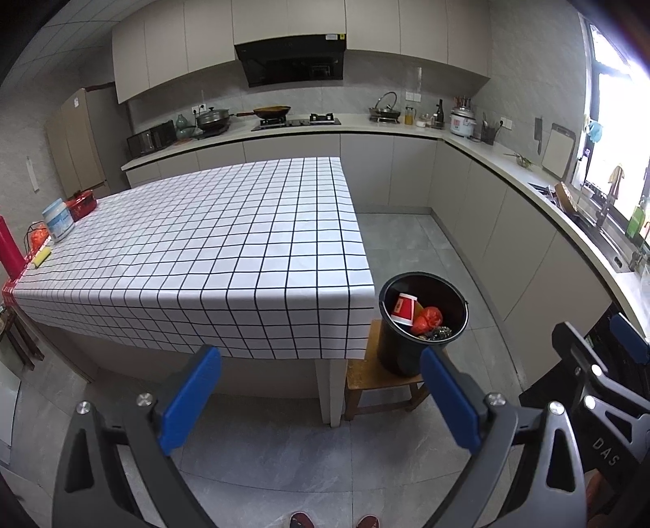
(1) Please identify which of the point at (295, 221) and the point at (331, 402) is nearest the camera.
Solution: the point at (295, 221)
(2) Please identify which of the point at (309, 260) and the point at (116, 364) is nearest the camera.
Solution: the point at (309, 260)
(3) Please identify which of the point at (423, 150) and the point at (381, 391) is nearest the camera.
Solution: the point at (381, 391)
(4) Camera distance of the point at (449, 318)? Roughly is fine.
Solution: 644 millimeters
